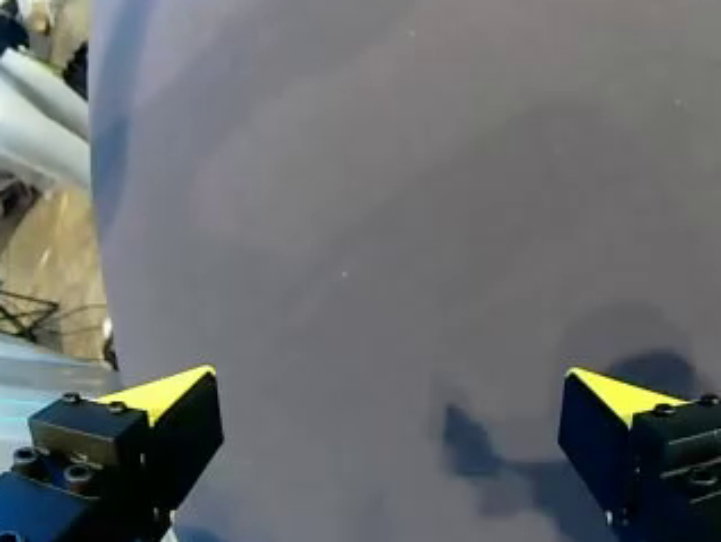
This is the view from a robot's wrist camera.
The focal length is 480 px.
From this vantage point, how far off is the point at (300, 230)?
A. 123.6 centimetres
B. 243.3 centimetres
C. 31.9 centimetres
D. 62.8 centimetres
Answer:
C. 31.9 centimetres
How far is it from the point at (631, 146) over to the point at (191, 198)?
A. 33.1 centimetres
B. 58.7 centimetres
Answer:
A. 33.1 centimetres
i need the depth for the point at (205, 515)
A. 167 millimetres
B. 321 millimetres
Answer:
B. 321 millimetres
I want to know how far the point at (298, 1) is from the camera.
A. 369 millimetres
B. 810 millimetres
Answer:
A. 369 millimetres
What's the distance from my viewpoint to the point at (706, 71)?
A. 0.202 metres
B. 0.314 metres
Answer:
A. 0.202 metres
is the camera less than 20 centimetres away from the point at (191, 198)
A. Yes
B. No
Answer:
B. No
